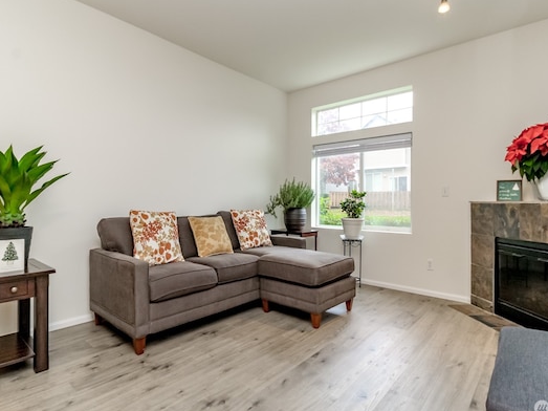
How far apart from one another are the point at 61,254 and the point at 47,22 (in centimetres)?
184

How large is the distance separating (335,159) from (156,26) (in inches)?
104

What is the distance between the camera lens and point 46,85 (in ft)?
8.37

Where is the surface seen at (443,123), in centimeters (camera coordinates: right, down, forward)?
(183, -89, 344)

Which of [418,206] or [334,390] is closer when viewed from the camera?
[334,390]

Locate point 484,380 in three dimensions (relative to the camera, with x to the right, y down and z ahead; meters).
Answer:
(1.23, 1.02, 1.87)

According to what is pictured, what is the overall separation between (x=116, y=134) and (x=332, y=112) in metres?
2.82

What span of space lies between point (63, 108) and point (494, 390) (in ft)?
10.6

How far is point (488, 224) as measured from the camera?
3.01m

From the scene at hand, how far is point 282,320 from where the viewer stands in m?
2.83

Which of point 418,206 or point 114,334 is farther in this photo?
point 418,206

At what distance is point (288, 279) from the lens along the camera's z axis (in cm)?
279

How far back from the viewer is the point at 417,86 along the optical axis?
3.60 metres

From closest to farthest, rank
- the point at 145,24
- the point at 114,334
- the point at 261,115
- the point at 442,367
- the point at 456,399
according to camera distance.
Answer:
the point at 456,399, the point at 442,367, the point at 114,334, the point at 145,24, the point at 261,115

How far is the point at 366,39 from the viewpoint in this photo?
322 cm

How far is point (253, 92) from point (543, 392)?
4106mm

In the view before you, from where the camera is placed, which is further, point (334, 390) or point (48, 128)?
point (48, 128)

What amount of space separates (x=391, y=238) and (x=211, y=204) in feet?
7.15

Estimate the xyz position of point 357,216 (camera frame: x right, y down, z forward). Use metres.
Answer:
(1.02, 0.13, 3.89)

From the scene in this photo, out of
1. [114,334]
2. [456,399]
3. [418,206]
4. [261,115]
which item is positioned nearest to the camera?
[456,399]

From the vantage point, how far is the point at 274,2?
2646mm

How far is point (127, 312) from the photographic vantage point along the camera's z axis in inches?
87.6

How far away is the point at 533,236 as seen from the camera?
2584 mm
